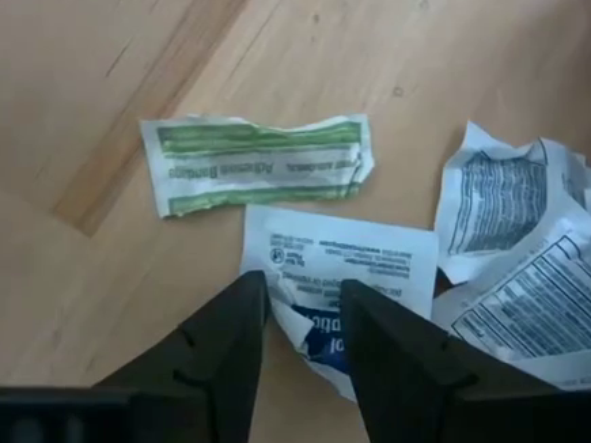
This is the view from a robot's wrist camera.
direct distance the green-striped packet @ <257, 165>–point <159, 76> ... 1 inch
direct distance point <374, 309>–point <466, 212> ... 2 inches
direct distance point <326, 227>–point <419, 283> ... 1 inch
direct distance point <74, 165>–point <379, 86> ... 3 inches
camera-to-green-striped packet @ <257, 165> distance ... 4 inches
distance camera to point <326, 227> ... 4 inches
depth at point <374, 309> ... 4 inches
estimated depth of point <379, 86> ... 5 inches
